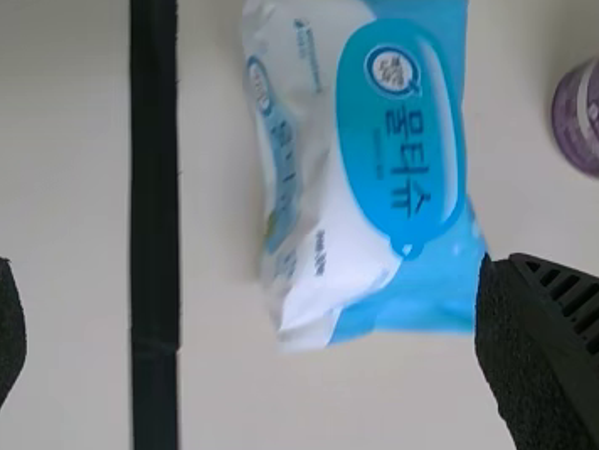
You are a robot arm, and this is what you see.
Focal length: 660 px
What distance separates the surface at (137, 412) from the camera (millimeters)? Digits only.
255
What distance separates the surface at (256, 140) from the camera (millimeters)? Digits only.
272
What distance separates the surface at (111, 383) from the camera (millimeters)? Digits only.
253
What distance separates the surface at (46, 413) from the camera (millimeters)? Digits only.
247
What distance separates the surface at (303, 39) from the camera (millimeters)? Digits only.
228
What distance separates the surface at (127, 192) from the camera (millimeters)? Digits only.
260
